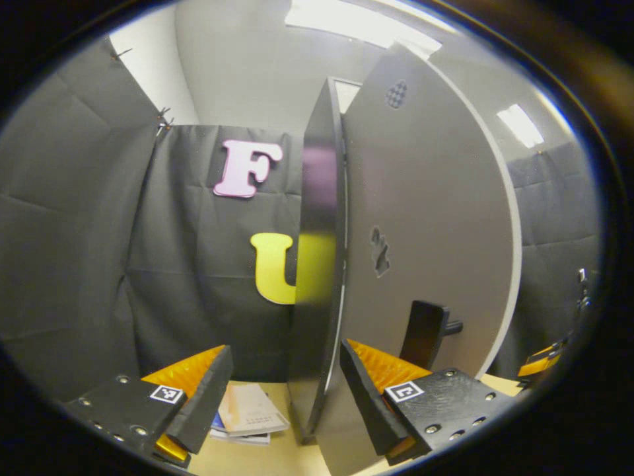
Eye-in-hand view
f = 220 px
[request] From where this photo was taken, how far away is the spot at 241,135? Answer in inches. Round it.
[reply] around 38 inches
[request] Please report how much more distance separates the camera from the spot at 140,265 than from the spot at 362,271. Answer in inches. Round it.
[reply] around 13 inches
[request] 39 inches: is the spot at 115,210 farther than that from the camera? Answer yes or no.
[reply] no
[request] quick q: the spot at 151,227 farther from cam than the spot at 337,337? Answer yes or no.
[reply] yes
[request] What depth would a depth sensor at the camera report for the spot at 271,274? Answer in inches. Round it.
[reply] around 34 inches
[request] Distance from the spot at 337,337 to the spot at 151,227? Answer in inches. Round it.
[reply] around 35 inches
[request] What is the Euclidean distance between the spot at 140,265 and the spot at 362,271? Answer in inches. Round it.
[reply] around 35 inches
